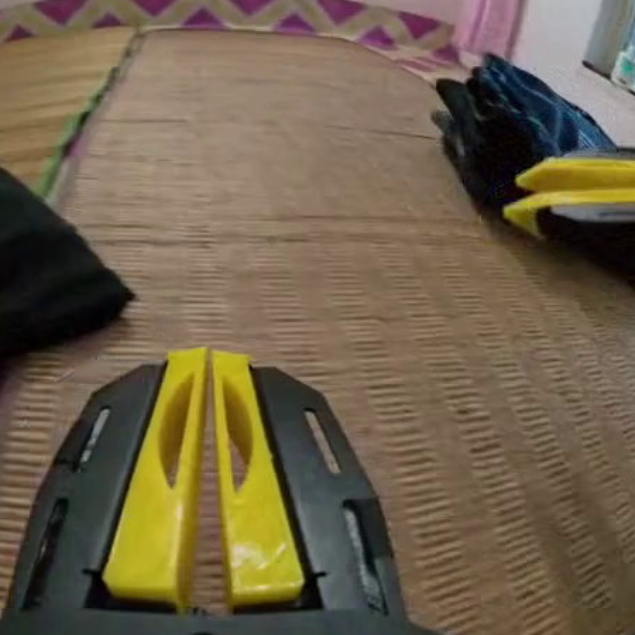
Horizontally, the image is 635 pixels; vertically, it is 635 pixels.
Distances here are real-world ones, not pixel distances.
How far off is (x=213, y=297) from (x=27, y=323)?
0.17 metres

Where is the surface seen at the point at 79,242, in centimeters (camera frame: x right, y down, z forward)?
(-20.7, -7.2, 30.7)

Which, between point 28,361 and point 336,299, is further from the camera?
point 336,299

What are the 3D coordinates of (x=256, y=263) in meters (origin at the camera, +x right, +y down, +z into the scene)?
(-0.063, -0.057, 0.410)

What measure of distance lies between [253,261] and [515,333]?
296 millimetres

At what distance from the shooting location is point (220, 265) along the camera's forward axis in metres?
0.40

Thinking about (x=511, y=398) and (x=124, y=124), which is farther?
(x=124, y=124)

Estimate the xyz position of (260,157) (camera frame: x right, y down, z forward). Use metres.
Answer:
(-0.078, -0.245, 0.580)

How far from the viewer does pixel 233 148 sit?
1.926 feet

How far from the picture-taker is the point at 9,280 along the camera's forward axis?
0.882 feet

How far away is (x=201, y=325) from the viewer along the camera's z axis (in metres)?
0.34

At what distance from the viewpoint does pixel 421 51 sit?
1.81 meters

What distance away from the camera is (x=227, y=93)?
78.7 centimetres

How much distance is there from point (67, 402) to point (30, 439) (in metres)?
0.04

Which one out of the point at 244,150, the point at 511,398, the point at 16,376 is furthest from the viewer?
the point at 244,150

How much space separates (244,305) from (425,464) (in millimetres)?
209

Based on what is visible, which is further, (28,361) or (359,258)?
(359,258)

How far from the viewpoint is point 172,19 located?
55.04 inches

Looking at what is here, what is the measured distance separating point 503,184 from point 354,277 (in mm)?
326

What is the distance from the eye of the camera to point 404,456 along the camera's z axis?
0.966ft

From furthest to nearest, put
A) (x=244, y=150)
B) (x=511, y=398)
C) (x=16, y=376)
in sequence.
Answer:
(x=244, y=150) > (x=511, y=398) > (x=16, y=376)

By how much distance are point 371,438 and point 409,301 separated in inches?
6.77

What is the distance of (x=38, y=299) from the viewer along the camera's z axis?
276mm
